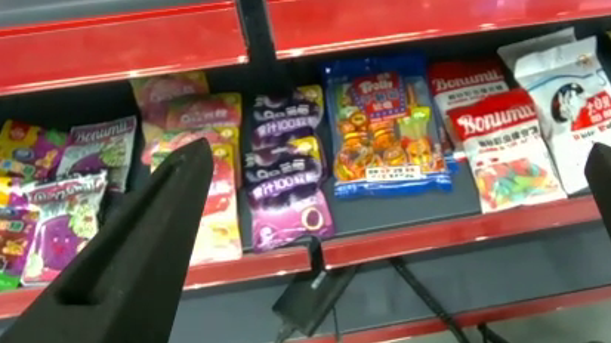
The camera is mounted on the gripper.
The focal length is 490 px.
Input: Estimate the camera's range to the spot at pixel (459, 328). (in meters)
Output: 0.934 m
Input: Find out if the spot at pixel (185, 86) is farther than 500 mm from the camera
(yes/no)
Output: Yes
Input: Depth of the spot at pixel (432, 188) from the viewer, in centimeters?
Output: 64.4 cm
